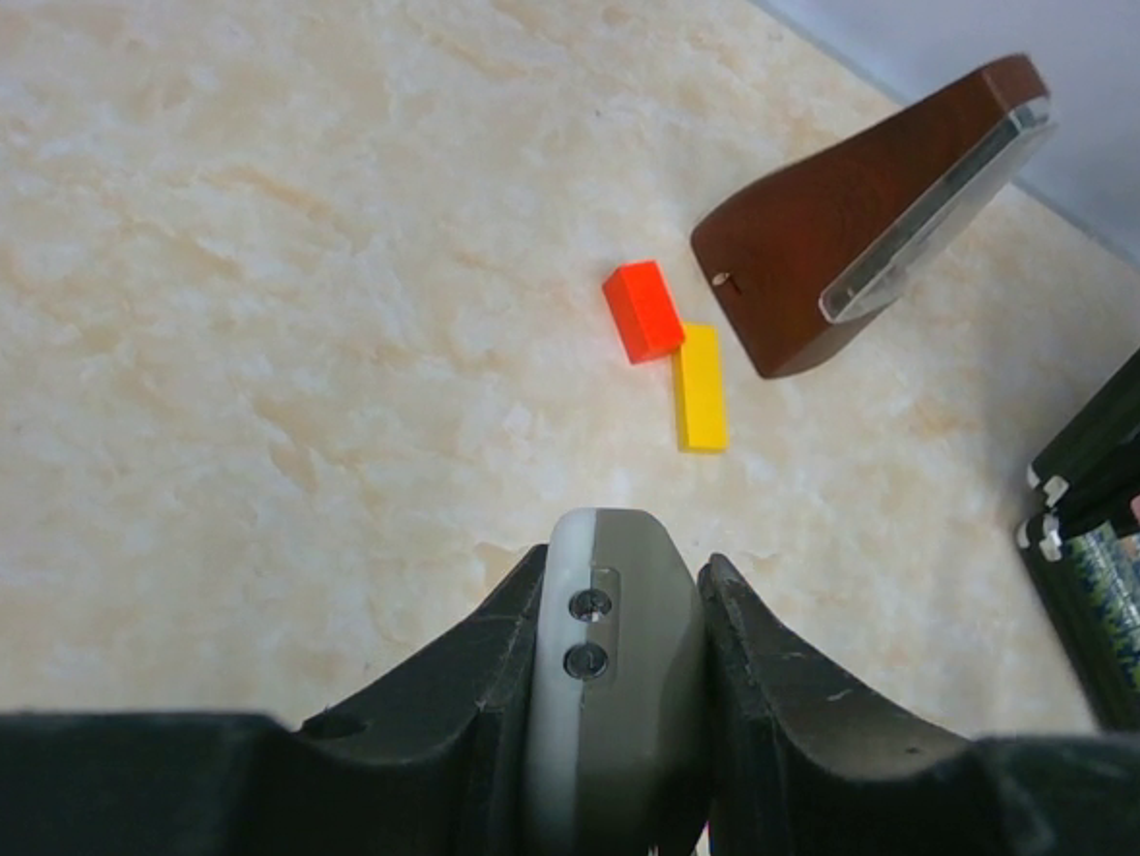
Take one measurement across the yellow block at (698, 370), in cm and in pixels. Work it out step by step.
True size ≈ 7.7 cm
Endpoints: (695, 323), (704, 453)
Size in the image = √((704 - 695)² + (453 - 323)²) = 130 px
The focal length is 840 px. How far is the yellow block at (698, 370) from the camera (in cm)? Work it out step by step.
Depth = focal length × true size / size in the image = 840 × 7.7 / 130 = 49.8 cm
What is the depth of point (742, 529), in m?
0.478
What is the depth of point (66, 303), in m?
0.364
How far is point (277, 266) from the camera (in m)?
0.409
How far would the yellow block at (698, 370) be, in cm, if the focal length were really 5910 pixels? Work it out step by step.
Depth = focal length × true size / size in the image = 5910 × 7.7 / 130 = 350.1 cm
